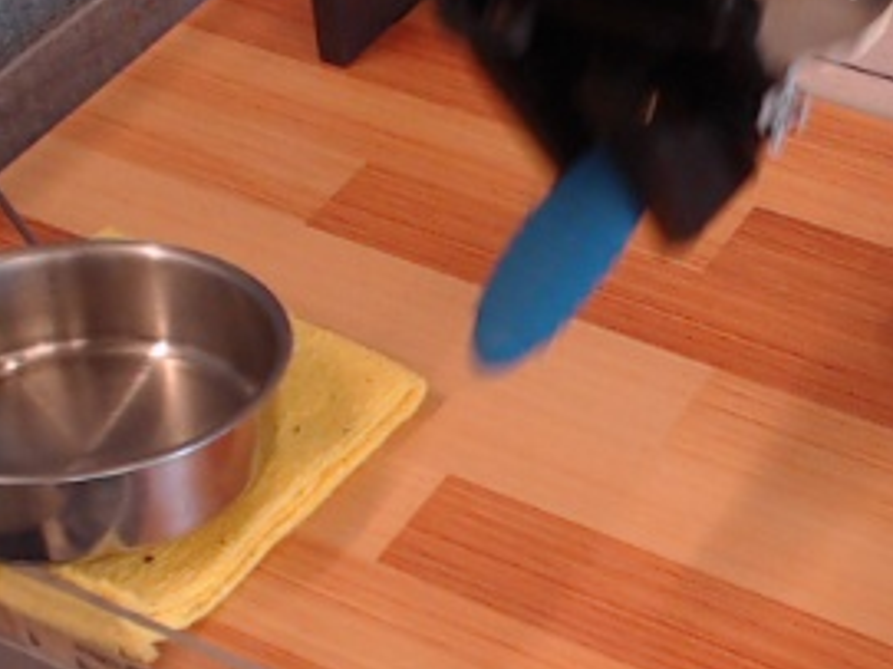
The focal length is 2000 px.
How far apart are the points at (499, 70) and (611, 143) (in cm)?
3.5
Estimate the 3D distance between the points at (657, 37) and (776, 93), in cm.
2.4
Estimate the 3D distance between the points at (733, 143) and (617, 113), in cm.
3.5
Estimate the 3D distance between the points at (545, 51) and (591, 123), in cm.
2.3
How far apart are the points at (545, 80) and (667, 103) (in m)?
0.045
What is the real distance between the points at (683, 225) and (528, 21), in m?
0.050
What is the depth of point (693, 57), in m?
0.361
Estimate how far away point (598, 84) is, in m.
0.368
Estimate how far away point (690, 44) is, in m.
0.364
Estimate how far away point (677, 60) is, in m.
0.362
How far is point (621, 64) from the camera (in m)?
0.362
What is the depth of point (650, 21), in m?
0.360
